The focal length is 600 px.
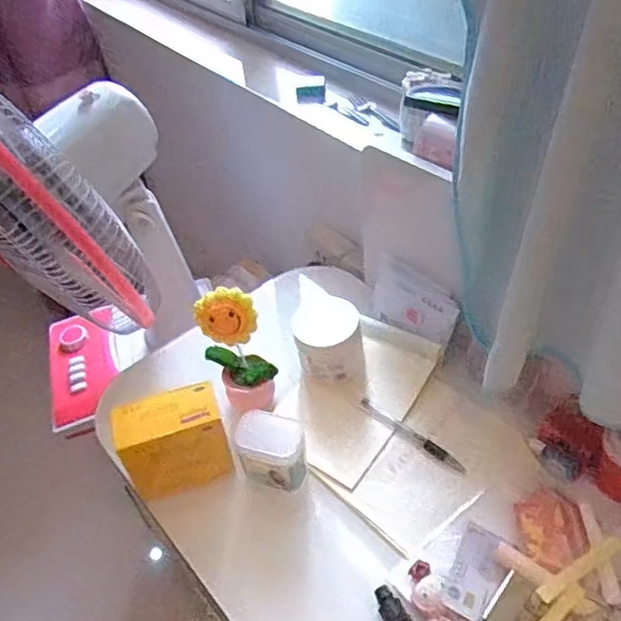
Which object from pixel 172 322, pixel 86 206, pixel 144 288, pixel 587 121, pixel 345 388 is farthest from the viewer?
pixel 172 322

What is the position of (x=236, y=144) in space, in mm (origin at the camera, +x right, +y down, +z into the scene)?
(-143, -324, 1163)

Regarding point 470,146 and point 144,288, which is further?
point 144,288

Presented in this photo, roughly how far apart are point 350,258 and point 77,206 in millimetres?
403

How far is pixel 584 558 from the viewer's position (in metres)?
0.52

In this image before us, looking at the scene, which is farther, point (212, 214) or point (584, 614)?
point (212, 214)

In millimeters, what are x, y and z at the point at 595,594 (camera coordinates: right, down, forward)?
(242, 240, 506)

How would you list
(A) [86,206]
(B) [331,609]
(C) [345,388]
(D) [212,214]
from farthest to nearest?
1. (D) [212,214]
2. (C) [345,388]
3. (A) [86,206]
4. (B) [331,609]

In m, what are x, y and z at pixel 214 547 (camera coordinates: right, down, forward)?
(-0.094, 0.232, 0.585)

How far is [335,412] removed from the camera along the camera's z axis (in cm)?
67.3

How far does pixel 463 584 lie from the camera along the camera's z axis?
521mm

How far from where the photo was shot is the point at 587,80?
1.295ft

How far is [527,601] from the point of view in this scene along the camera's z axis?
50.1 cm

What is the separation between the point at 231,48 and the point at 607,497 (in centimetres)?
99.2

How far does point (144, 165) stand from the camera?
2.612 feet

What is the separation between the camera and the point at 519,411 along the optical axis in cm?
64.1

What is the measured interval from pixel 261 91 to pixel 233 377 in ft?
2.23

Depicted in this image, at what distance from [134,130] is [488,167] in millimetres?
478

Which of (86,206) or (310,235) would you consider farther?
(310,235)

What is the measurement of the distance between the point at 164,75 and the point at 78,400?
590 millimetres

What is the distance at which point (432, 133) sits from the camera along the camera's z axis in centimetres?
64.3

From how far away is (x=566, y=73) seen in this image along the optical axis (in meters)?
0.40

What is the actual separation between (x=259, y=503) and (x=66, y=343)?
50.1 centimetres
